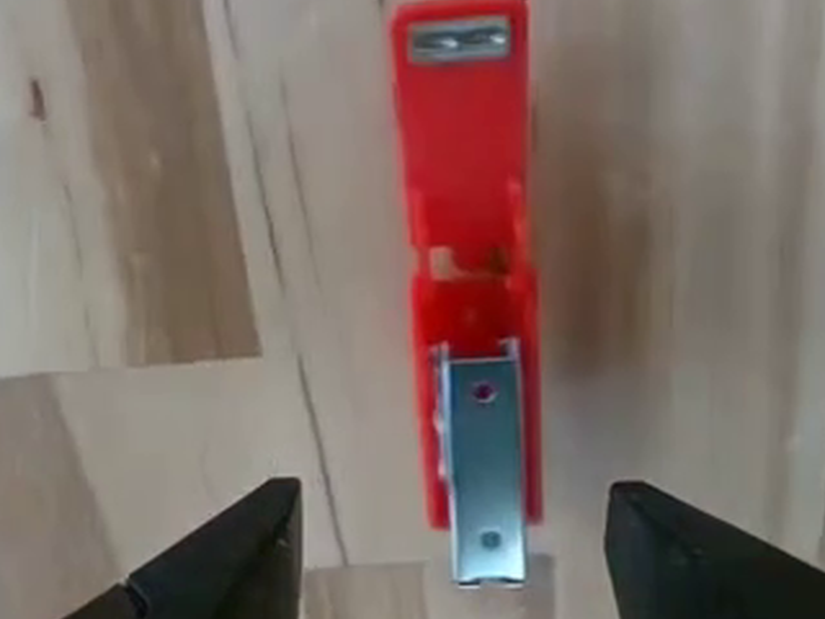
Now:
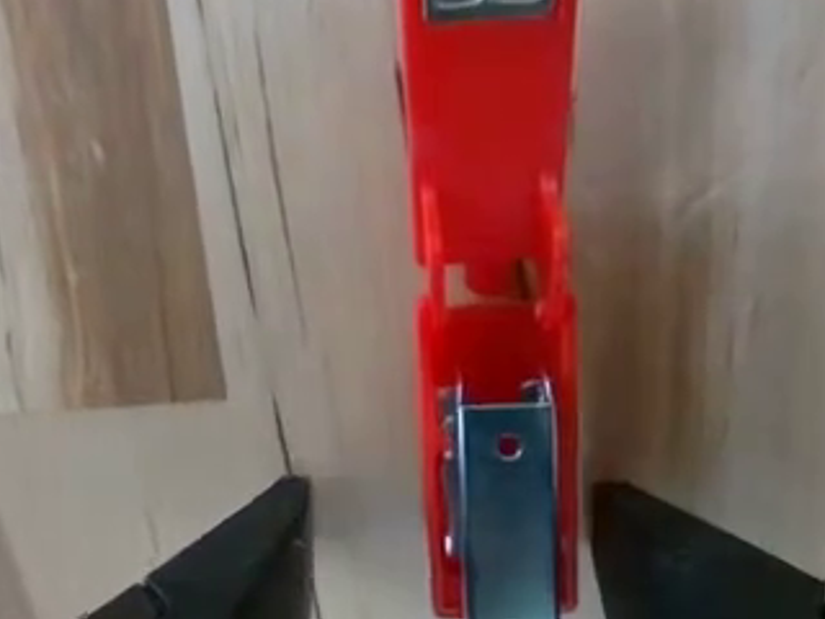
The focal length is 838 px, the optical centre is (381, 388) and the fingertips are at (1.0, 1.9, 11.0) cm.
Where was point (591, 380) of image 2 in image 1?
[555, 334]
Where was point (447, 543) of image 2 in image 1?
[438, 470]
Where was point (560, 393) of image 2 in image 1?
[525, 351]
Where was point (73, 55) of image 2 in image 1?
[134, 85]
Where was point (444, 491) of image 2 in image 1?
[435, 429]
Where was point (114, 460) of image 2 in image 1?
[172, 407]
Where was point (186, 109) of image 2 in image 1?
[225, 125]
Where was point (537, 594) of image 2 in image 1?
[508, 507]
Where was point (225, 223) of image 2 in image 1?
[257, 215]
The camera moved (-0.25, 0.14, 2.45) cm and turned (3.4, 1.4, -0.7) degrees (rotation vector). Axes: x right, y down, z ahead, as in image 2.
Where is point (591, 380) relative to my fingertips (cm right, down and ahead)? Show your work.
In image 1: (555, 334)
Lens distortion: small
Without the rotation = (555, 334) rotated by (-3.4, -1.4, 0.7) degrees = (534, 386)
Shift in x = 534 - 591 = -57 px
Pixels from centre = 534 - 381 = 153 px
Depth = (focal length * move right - pixels from centre * move ahead) / shift = (838 * (-0.25) - 153 * 2.45) / (-57) = (-209.5 - 374.85) / (-57) = -584.35 / (-57) = 10.3 cm
Right of the camera = (x - centre x) * depth / focal length = (591 - 381) * 10.3 / 838 = 2.6 cm
Down from the camera = (y - centre y) * depth / focal length = (380 - 388) * 10.3 / 838 = -0.1 cm
Offset = (right, down, depth) - fingertips = (2.6, -0.1, 10.3) - (1.0, 1.9, 11.0) = (1.6, -2.0, -0.7) cm
Would closing now pinch that exact spot? no
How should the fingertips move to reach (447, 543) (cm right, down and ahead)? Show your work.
In image 1: (438, 470)
Lens distortion: small
Without the rotation = (438, 470) rotated by (-3.4, -1.4, 0.7) degrees = (416, 521)
Shift in x = 416 - 447 = -31 px
Pixels from centre = 416 - 381 = 35 px
Depth = (focal length * move right - pixels from centre * move ahead) / shift = (838 * (-0.25) - 35 * 2.45) / (-31) = (-209.5 - 85.75) / (-31) = -295.25 / (-31) = 9.5 cm
Right of the camera = (x - centre x) * depth / focal length = (447 - 381) * 9.5 / 838 = 0.7 cm
Down from the camera = (y - centre y) * depth / focal length = (543 - 388) * 9.5 / 838 = 1.8 cm
Offset = (right, down, depth) - fingertips = (0.7, 1.8, 9.5) - (1.0, 1.9, 11.0) = (-0.3, -0.1, -1.5) cm
Would closing now pinch that exact spot? yes
